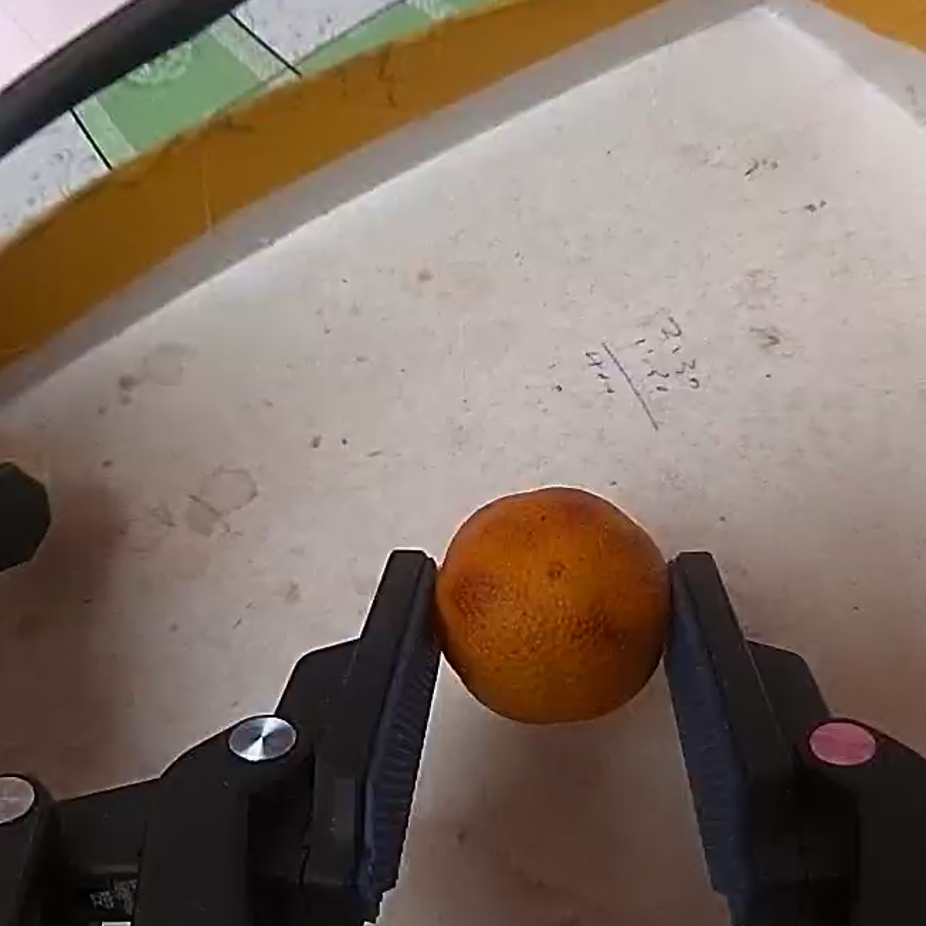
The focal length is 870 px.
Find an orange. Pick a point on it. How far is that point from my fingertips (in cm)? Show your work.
Where the fingertips would meet: pixel (546, 591), depth ~ 12.9 cm
Orange: pixel (549, 584), depth ~ 10.6 cm
Forward = object depth - fingertip depth = 10.6 - 12.9 = -2.3 cm
Right of the fingertips ~ 0.0 cm
Down from the fingertips ~ -0.7 cm
Distance = sqrt(forward**2 + right**2 + down**2) = sqrt((-2.3)**2 + 0.0**2 + (-0.7)**2) = 2.4 cm
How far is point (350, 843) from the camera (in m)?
0.07
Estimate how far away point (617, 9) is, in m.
0.21
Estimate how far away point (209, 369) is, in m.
0.18
